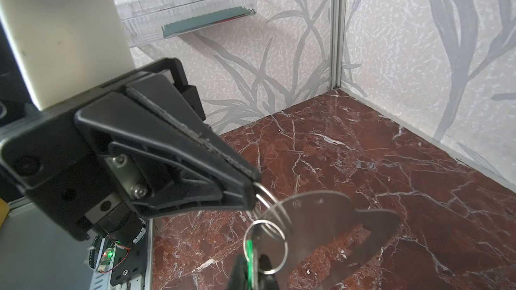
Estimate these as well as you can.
<question>How far are you from the green-tagged key at <249, 251>? Measure from the fingertips. (Unit: centimeters)</question>
<answer>Estimated at 0.7cm.</answer>
